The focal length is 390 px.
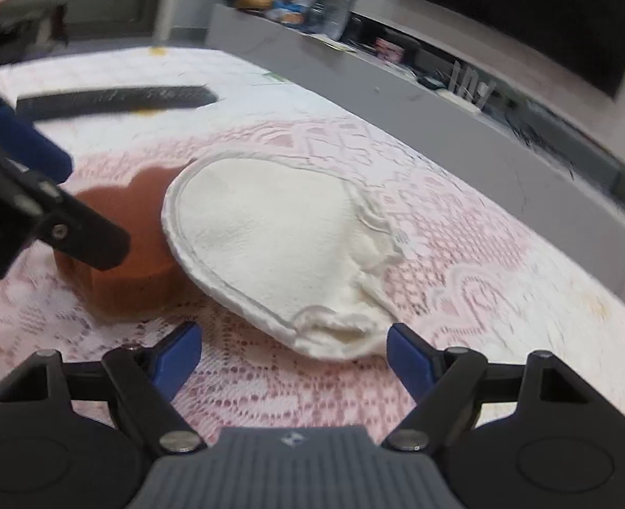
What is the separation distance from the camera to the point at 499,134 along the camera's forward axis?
1.36 metres

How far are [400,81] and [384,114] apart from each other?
0.17m

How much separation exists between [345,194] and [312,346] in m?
0.10

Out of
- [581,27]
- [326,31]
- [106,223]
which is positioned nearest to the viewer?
[106,223]

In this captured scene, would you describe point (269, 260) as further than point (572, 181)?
No

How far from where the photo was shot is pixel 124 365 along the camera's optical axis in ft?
0.26

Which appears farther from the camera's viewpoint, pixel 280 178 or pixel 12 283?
pixel 280 178

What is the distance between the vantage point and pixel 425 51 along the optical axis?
1632 mm

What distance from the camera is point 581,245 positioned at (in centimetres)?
127.8

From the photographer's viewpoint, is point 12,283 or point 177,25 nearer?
point 12,283

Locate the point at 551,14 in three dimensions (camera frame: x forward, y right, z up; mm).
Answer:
(1131, 986, 949)

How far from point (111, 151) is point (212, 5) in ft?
8.23

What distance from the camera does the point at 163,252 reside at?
6.58 inches

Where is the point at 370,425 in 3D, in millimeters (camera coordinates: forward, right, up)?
(169, 27, -80)

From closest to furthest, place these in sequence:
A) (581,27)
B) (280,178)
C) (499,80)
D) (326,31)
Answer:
1. (280,178)
2. (581,27)
3. (499,80)
4. (326,31)

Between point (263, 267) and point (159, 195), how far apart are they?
0.07 metres

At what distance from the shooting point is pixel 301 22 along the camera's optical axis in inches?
70.51

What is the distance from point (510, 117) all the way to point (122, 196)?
175.6cm

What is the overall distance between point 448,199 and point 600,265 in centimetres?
132.0

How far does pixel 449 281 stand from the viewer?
0.28 m

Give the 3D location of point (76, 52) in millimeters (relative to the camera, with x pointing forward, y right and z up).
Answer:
(1576, -1252, 1060)

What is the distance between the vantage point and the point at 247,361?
0.18 meters

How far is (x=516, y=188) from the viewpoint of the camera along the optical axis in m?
1.39
